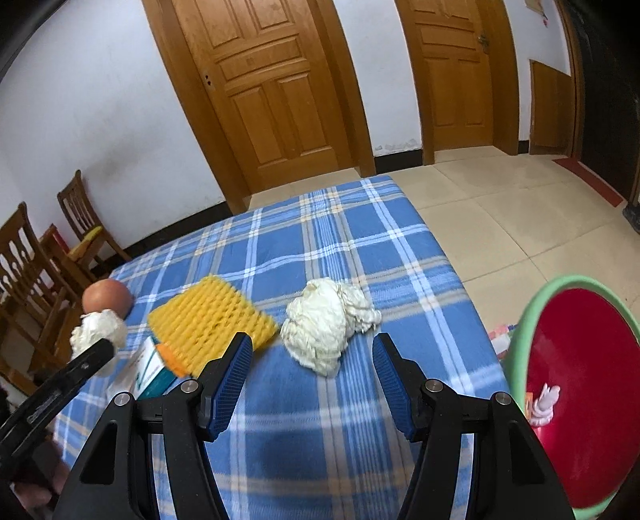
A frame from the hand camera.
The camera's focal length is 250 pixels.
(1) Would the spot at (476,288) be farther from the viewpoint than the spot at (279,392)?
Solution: yep
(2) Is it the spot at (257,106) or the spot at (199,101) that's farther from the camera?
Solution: the spot at (257,106)
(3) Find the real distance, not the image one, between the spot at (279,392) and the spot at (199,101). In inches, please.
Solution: 63.3 in
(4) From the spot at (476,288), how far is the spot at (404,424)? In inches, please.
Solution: 34.9 in
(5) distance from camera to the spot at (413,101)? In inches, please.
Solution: 44.6 in
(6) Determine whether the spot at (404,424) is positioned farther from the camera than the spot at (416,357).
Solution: nope
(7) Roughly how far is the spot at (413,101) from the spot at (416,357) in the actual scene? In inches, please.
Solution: 61.4 in
